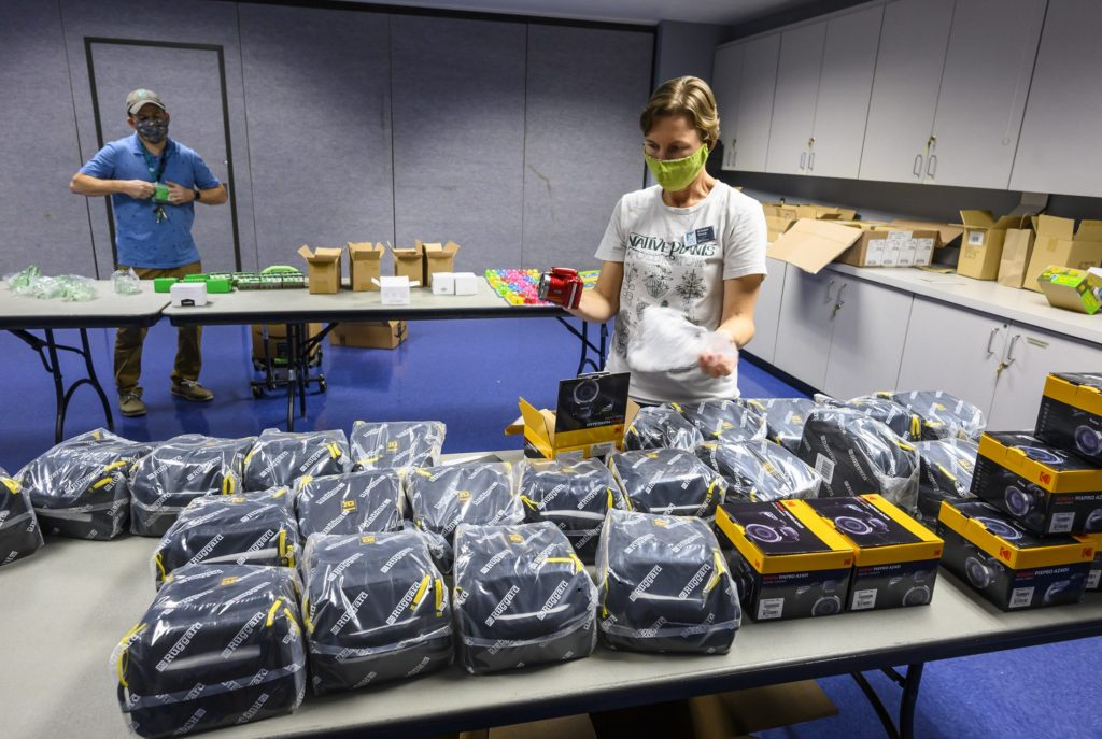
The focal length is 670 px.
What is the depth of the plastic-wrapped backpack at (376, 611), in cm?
98.9
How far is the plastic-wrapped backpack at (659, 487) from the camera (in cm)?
135.9
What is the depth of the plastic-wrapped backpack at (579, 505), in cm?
129.1
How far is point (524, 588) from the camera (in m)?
1.033
